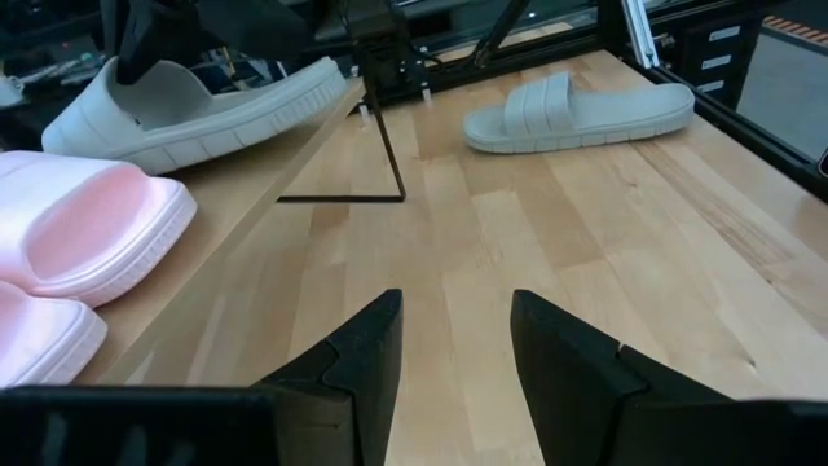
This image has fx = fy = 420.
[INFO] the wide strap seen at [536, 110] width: 7.0 cm
